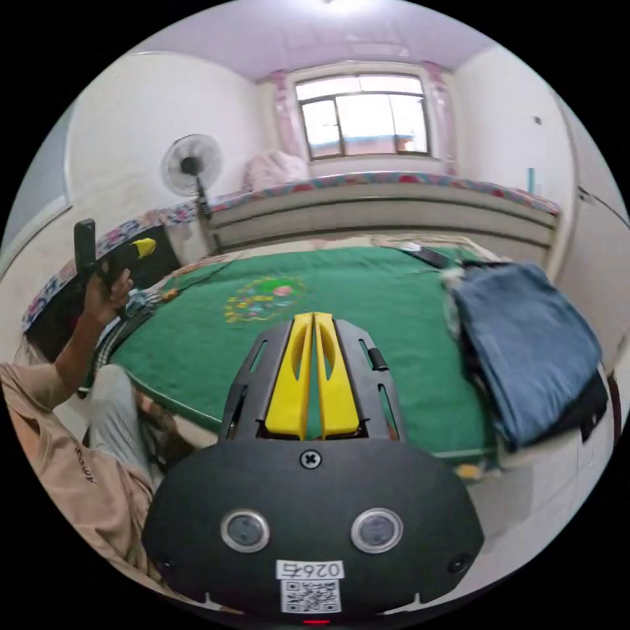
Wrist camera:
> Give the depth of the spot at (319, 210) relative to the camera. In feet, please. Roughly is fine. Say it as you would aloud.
Five feet.
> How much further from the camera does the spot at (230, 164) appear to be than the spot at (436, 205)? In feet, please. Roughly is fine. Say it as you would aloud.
Two feet.
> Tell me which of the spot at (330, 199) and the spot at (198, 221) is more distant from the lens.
The spot at (198, 221).
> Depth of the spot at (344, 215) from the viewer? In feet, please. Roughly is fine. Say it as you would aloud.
Five feet.
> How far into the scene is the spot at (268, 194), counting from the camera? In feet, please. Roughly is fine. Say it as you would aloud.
Five feet.
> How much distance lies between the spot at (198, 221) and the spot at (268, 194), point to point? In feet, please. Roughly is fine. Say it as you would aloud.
Three feet.
